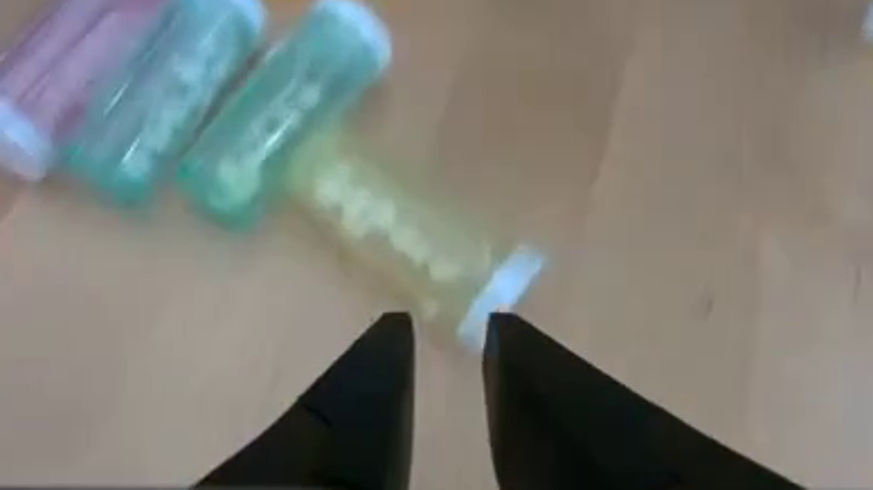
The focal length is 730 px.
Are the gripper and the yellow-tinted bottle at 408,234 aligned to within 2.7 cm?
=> Yes.
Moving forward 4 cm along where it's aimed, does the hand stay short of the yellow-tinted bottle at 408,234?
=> Yes.
